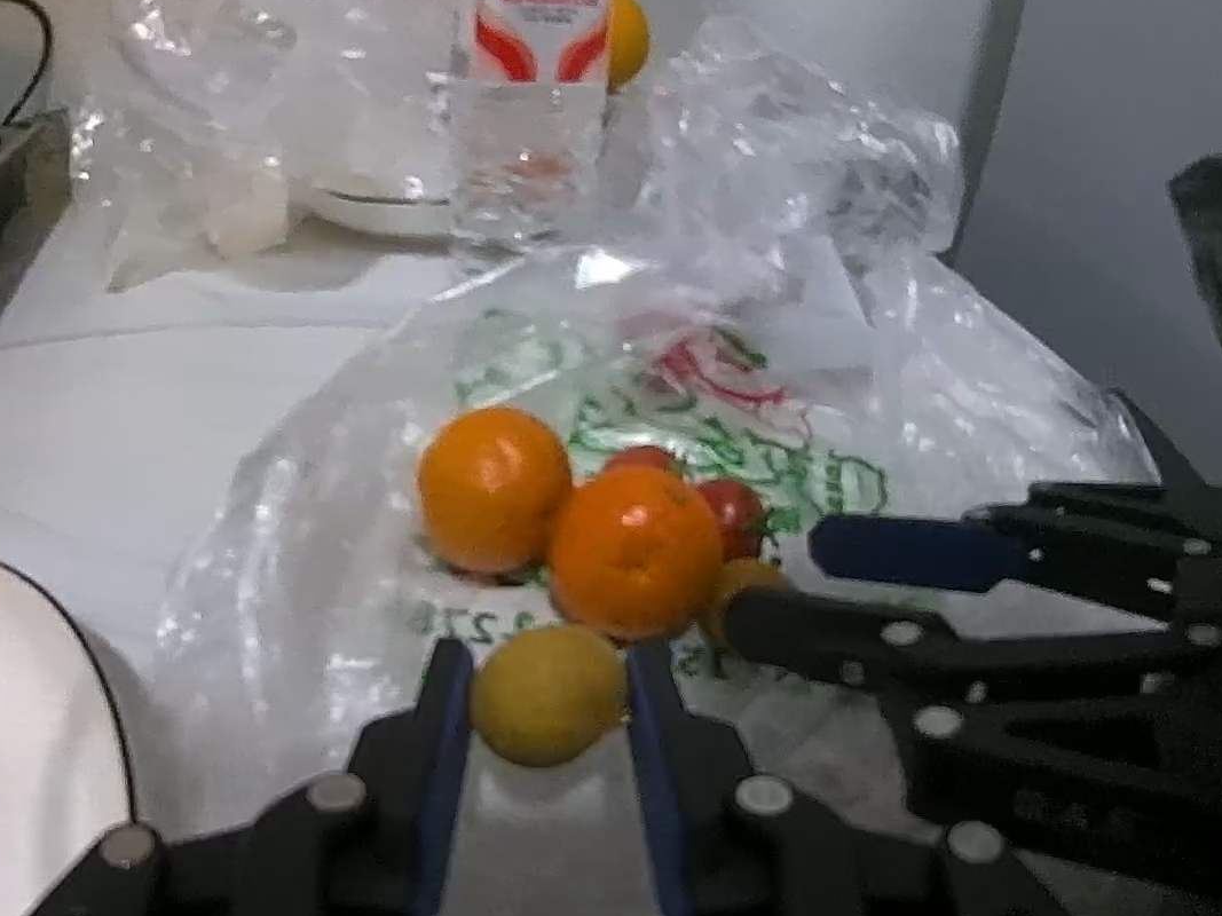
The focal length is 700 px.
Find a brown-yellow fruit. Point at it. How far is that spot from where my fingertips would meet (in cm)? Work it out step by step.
Where the fingertips would meet: at (542, 672), depth: about 13.1 cm
Brown-yellow fruit: at (552, 687), depth: about 10.7 cm
Forward = object depth - fingertip depth = 10.7 - 13.1 = -2.4 cm
Right of the fingertips: about 0.2 cm
Down from the fingertips: about -0.4 cm
Straight-line distance = sqrt(forward^2 + right^2 + down^2) = sqrt((-2.4)^2 + 0.2^2 + (-0.4)^2) = 2.4 cm
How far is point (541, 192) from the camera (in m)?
0.276
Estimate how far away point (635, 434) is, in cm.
24.3
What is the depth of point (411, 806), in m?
0.077
